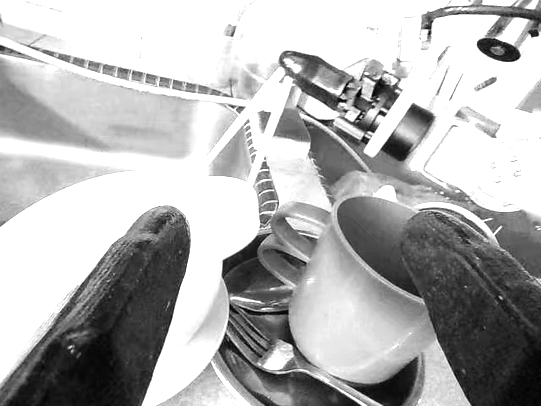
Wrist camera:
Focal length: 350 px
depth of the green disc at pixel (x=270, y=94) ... 0.31 m
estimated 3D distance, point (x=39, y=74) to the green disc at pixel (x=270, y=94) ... 0.34 m
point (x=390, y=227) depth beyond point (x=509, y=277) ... 0.15 m
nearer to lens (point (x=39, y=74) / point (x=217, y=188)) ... point (x=217, y=188)
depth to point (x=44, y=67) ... 0.44 m
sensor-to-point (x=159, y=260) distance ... 0.08 m
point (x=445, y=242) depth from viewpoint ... 0.08 m
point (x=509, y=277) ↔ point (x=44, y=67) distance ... 0.54 m
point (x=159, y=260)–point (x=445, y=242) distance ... 0.07 m
